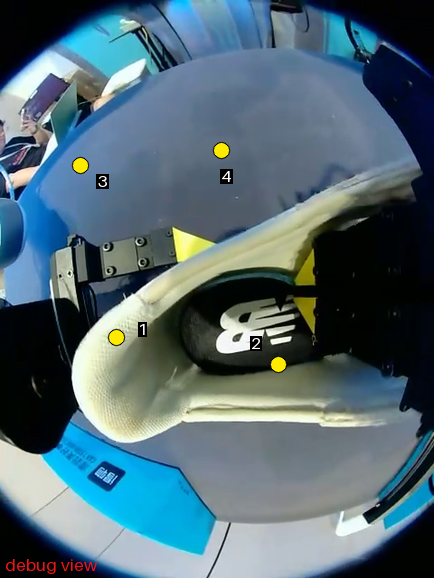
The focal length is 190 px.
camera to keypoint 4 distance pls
14.1 centimeters
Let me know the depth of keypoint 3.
18.6 centimeters
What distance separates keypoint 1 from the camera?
5.1 centimeters
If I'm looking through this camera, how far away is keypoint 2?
10.8 centimeters
